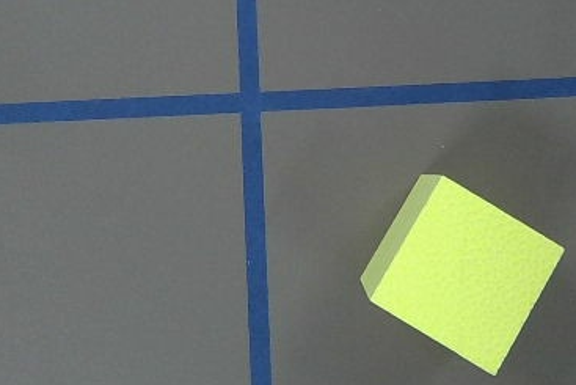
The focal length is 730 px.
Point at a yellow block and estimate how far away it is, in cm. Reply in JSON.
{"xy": [460, 271], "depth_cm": 30.2}
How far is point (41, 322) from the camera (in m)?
0.353
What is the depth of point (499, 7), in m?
0.373
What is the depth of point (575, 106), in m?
0.372
